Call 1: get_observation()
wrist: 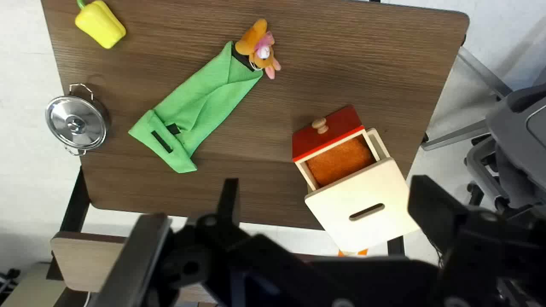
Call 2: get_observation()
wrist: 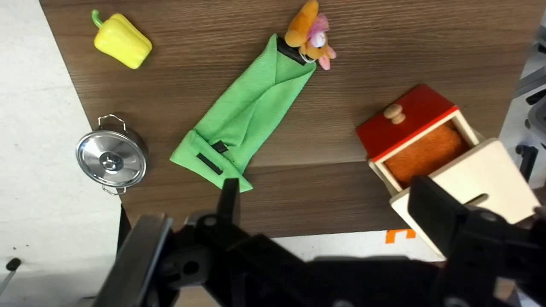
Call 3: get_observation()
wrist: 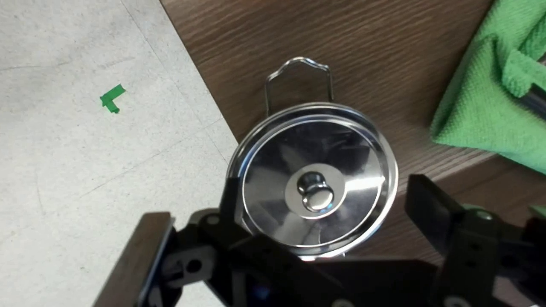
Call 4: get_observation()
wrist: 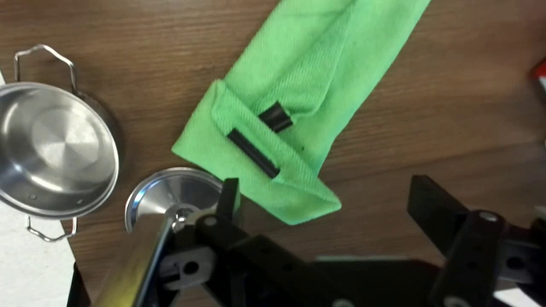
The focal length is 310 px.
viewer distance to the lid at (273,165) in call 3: 17 cm
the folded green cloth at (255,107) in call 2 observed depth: 44 cm
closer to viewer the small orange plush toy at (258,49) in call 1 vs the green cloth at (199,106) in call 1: The small orange plush toy
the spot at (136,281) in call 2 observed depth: 8 cm
